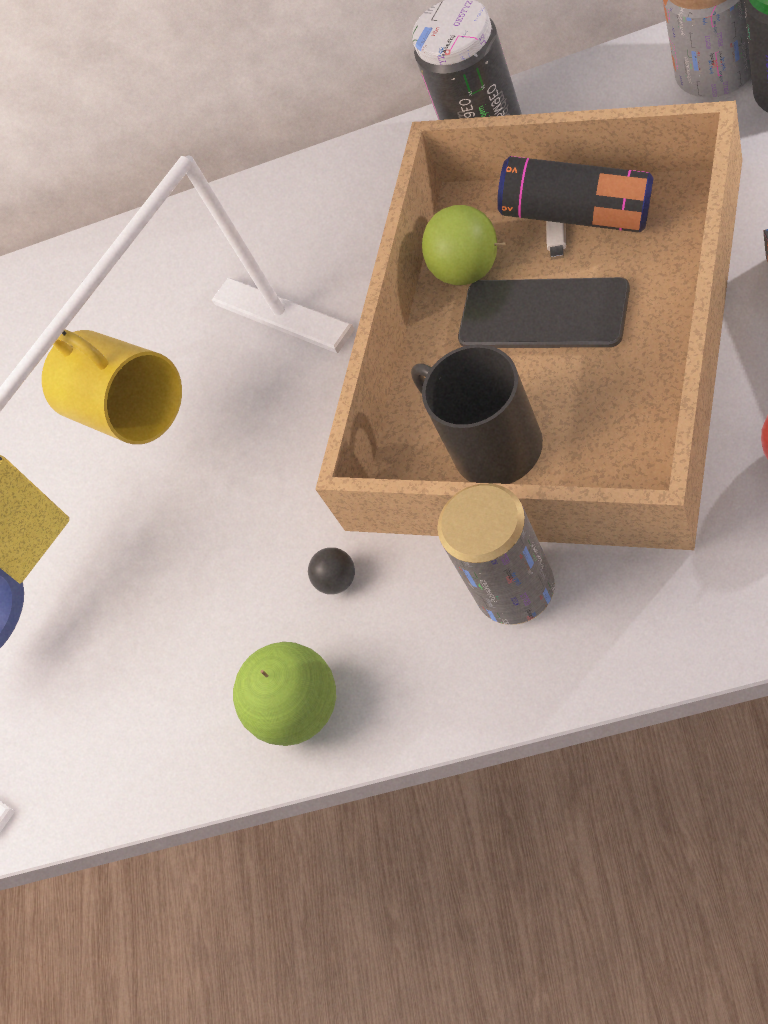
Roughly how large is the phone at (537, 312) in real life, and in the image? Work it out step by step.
True span: about 14.9 cm
Opposite edges: (463, 312), (626, 312)
Span in pixels = 626 - 463 = 163 px
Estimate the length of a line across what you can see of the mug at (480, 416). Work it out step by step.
True span: about 7.7 cm
Opposite edges: (438, 433), (527, 398)
Span in pixels = sqrt((527 - 438)^2 + (433 - 398)^2) = 96 px
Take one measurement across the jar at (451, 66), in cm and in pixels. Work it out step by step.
True span: about 7.5 cm
Opposite edges: (422, 75), (502, 51)
Span in pixels = sqrt((502 - 422)^2 + (75 - 51)^2) = 84 px
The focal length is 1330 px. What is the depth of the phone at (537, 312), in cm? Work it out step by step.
Distance from the camera = focal length * true span / span in pixels = 1330 * 14.9 / 163 = 121.6 cm
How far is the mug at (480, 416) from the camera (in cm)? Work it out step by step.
Distance from the camera = focal length * true span / span in pixels = 1330 * 7.7 / 96 = 106.7 cm
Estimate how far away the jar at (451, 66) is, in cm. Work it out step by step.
Distance from the camera = focal length * true span / span in pixels = 1330 * 7.5 / 84 = 118.8 cm
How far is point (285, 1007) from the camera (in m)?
1.700
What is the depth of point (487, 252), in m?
1.196
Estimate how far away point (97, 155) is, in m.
1.437
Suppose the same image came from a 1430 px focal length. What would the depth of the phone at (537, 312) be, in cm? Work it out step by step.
Distance from the camera = focal length * true span / span in pixels = 1430 * 14.9 / 163 = 130.7 cm
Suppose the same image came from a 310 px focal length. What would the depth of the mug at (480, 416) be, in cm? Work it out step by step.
Distance from the camera = focal length * true span / span in pixels = 310 * 7.7 / 96 = 24.9 cm
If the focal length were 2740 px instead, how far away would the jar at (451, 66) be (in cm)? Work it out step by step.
Distance from the camera = focal length * true span / span in pixels = 2740 * 7.5 / 84 = 244.6 cm
